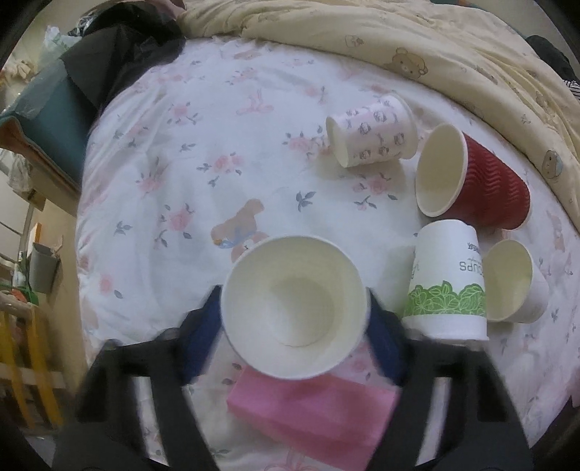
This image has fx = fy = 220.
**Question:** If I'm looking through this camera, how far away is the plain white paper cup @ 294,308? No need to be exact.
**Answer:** Around 114 mm.

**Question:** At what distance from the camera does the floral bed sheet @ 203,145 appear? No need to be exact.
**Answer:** Around 223 mm.

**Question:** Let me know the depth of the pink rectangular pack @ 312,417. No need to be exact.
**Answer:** Around 85 mm.

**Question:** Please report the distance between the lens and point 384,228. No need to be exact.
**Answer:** Around 179 mm.

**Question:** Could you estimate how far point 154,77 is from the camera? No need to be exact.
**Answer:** Around 309 mm.

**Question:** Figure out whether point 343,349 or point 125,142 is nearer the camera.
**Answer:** Point 343,349.

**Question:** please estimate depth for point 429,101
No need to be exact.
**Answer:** Around 228 mm.

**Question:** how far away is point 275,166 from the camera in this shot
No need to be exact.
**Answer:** Around 208 mm.

